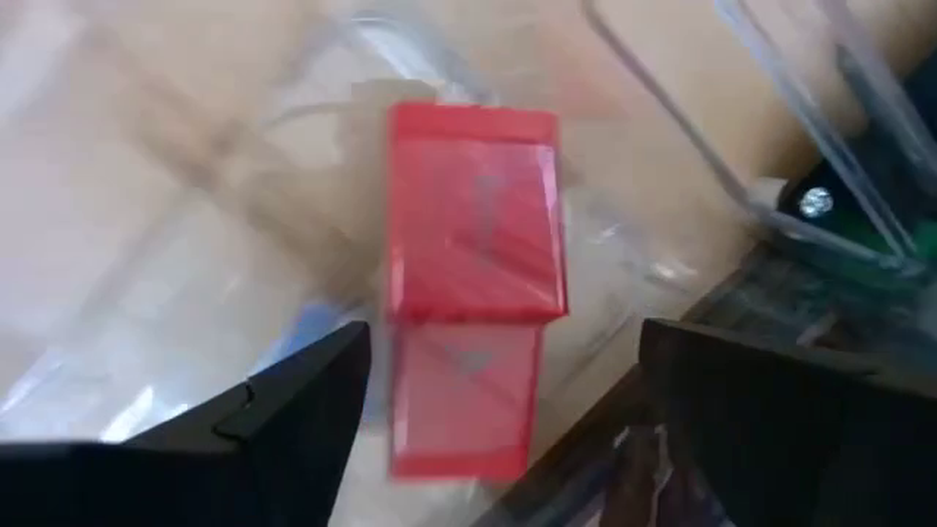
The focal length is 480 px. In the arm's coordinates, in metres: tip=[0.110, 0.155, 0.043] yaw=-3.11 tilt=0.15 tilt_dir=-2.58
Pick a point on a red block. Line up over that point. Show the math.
Red block: at (476, 212)
Where the gripper would land: (495, 308)
Gap right in the image ≈ -0.004 m
Gap up in the image ≈ 0.025 m
Image right, in the arm's axes = (cos(yaw), sin(yaw)) = (cos(-3.11), sin(-3.11)) = (-1.000, -0.032)
Image up, in the arm's axes = (-sin(yaw), cos(yaw)) = (0.032, -1.000)
Move = gap right × image right + gap up × image up = -0.004 × (-1.000, -0.032) + 0.025 × (0.032, -1.000) = (0.005, -0.025) m
New position = tip + move = (0.110, 0.155) + (0.005, -0.025) = (0.115, 0.130) m
Distance to move = √(0.005² + (-0.025)²) = 0.025 m
Lined up before the move (within 0.02 m)? 0.025 ≥ 0.02, so no
